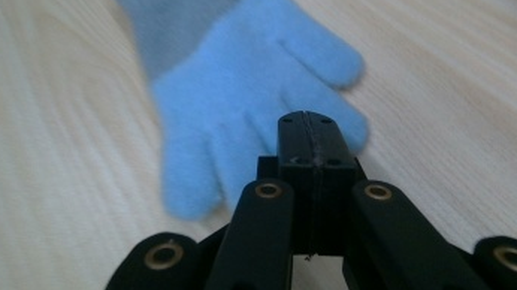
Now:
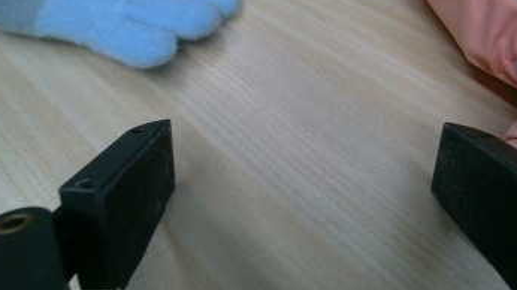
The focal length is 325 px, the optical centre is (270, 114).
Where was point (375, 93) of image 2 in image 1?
out of view
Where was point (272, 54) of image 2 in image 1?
[422, 79]
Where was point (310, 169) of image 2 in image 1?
[462, 204]
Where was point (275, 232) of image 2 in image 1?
hidden
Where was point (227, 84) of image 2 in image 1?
[378, 107]
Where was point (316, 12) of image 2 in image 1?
[466, 36]
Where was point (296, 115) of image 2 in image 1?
[448, 147]
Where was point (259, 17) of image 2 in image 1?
[407, 36]
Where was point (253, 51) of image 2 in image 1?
[402, 74]
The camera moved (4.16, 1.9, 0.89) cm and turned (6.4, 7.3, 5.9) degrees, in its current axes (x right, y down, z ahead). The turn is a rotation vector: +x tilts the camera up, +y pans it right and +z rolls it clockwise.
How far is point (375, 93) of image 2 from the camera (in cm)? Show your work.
In image 1: out of view, so can't triangulate
Depth by eye ≈ 11.8 cm
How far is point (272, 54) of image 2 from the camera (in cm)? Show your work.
In image 1: (422, 79)
Lens distortion: small
Without the rotation = (422, 79) rotated by (-6.4, -7.3, -5.9) degrees = (371, 104)
Parallax in x = 371 - 272 = 99 px
Pixels from centre = 371 - 270 = 101 px
Depth = (focal length · move right - pixels from centre · move ahead) / parallax = (325 · 4.16 - 101 · 0.89) / 99 = (1352 - 89.89) / 99 = 1262.11 / 99 = 12.7 cm
